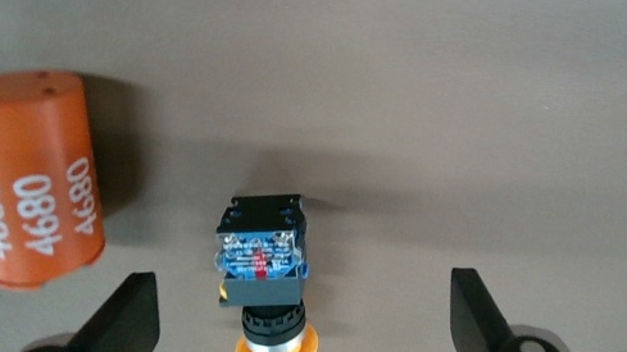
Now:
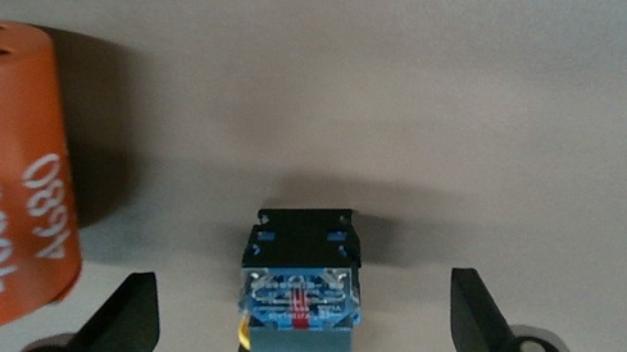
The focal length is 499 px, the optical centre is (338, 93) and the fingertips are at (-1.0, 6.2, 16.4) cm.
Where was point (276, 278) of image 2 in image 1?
[241, 241]
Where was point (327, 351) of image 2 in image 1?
[282, 296]
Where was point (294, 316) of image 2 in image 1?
[256, 269]
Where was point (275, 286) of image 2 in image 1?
[240, 246]
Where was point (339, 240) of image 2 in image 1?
[287, 213]
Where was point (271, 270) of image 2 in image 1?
[237, 234]
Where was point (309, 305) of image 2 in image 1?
[266, 260]
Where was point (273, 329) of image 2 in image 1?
[242, 280]
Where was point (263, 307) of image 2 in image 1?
[233, 263]
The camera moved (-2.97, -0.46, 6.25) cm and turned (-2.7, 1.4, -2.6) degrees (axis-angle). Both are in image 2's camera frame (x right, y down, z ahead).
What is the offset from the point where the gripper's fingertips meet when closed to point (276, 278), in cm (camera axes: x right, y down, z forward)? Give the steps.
Match in image 1: (241, 241)
Lens distortion: small
Corrected for the turn = (241, 241) rotated by (2.7, -1.4, 2.6) degrees = (224, 212)
Shift in y = 212 - 278 = -66 px
Pixels from centre = 212 - 93 = 119 px
Depth = (focal length × move down - pixels from centre × move ahead) / shift = (499 × (-0.46) - 119 × 6.25) / (-66) = (-229.54 - 743.75) / (-66) = -973.29 / (-66) = 14.7 cm
Right of the camera = (x - centre x) × depth / focal length = (276 - 338) × 14.7 / 499 = -1.8 cm
Down from the camera = (y - centre y) × depth / focal length = (278 - 93) × 14.7 / 499 = 5.4 cm
Offset = (right, down, depth) - fingertips = (-1.8, 5.4, 14.7) - (-1.0, 6.2, 16.4) = (-0.8, -0.8, -1.7) cm
Between the fingers? yes
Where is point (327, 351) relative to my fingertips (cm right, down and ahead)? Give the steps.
Match in image 1: (282, 296)
Lens distortion: small
Corrected for the turn = (282, 296) rotated by (2.7, -1.4, 2.6) degrees = (262, 267)
Shift in y = 267 - 351 = -84 px
Pixels from centre = 267 - 93 = 174 px
Depth = (focal length × move down - pixels from centre × move ahead) / shift = (499 × (-0.46) - 174 × 6.25) / (-84) = (-229.54 - 1087.5) / (-84) = -1317.04 / (-84) = 15.7 cm
Right of the camera = (x - centre x) × depth / focal length = (327 - 338) × 15.7 / 499 = -0.3 cm
Down from the camera = (y - centre y) × depth / focal length = (351 - 93) × 15.7 / 499 = 8.1 cm
Offset = (right, down, depth) - fingertips = (-0.3, 8.1, 15.7) - (-1.0, 6.2, 16.4) = (0.7, 1.9, -0.7) cm
Between the fingers? no
